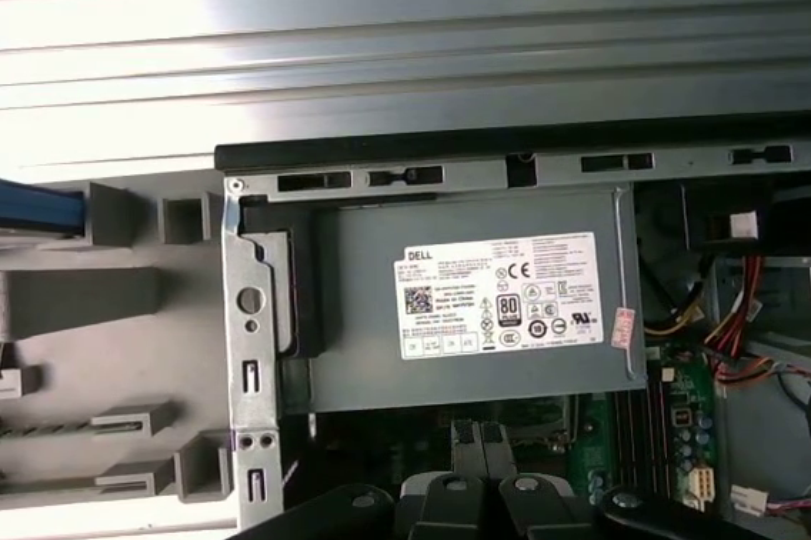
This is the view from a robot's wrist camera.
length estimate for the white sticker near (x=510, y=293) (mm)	77
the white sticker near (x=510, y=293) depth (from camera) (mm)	215
